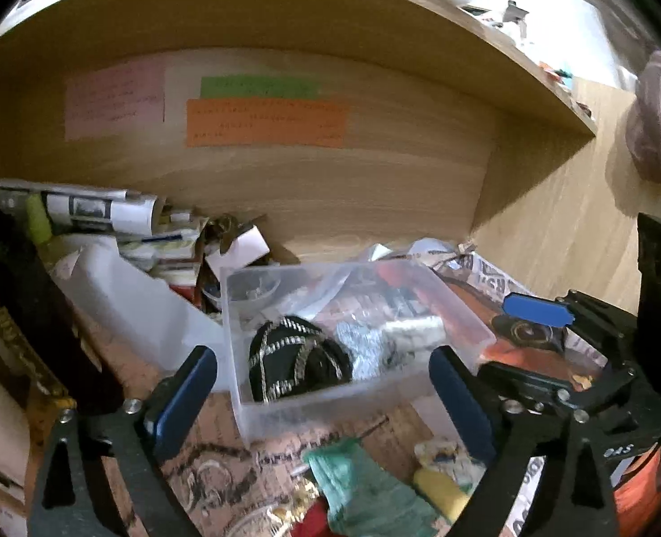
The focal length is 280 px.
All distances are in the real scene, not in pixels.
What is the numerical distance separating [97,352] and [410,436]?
30.3 cm

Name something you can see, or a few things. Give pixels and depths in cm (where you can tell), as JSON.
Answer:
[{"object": "green cloth", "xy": [368, 498], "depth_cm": 13.9}, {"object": "red cloth", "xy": [314, 530]}, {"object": "clear plastic bin", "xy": [458, 306]}, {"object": "yellow-white cloth", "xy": [444, 476]}, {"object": "silver cloth", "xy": [368, 346]}, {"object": "white container", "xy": [316, 398], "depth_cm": 17.1}]

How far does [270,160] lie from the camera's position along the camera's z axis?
333 mm

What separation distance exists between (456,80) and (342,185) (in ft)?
0.774

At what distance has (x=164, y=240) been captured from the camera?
0.769ft

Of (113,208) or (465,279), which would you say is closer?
(113,208)

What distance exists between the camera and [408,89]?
33.4 centimetres

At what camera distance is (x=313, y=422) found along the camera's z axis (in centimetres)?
20.2

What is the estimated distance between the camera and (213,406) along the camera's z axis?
8.63 inches

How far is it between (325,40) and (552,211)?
42.3cm

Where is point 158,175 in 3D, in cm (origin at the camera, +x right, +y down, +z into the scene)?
(-21.6, -11.9, 28.3)

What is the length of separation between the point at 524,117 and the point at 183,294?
0.600 m

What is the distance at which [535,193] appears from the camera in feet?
1.212

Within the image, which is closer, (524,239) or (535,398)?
(535,398)

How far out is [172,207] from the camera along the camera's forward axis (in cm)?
30.5

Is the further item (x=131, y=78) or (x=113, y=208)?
(x=131, y=78)

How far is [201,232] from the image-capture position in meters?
0.284

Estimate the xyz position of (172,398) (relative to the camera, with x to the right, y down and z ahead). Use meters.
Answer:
(-0.049, 0.040, 0.068)
